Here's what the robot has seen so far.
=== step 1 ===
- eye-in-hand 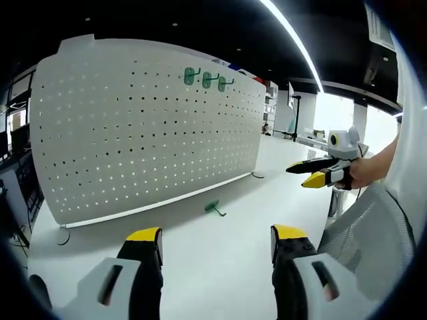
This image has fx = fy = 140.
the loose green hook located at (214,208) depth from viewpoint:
351 millimeters
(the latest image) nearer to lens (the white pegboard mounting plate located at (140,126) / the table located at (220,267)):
the table
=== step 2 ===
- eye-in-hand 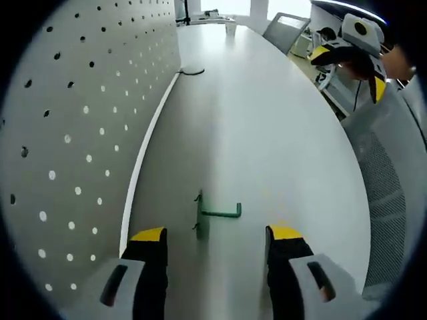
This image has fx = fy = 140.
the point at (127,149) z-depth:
128 millimeters
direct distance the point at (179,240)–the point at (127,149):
107 millimeters
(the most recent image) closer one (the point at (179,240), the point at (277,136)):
the point at (179,240)
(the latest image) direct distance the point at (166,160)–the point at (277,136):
147 millimeters
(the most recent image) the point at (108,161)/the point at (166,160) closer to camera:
the point at (108,161)
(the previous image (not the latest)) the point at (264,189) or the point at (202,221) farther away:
the point at (264,189)
